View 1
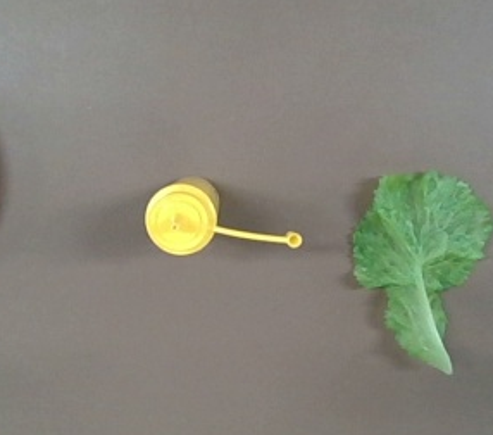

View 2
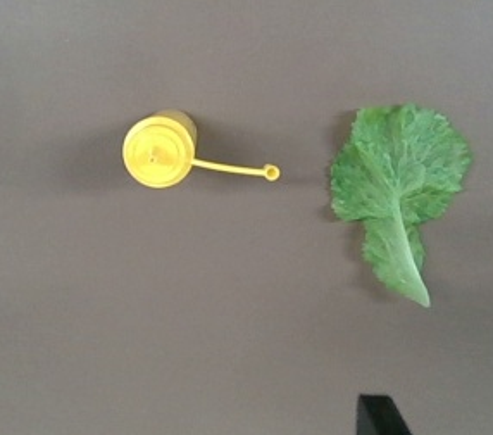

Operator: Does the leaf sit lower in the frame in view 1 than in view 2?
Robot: yes
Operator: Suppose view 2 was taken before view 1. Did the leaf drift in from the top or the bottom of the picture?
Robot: the top
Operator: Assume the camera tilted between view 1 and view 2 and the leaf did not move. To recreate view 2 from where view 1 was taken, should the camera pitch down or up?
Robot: down
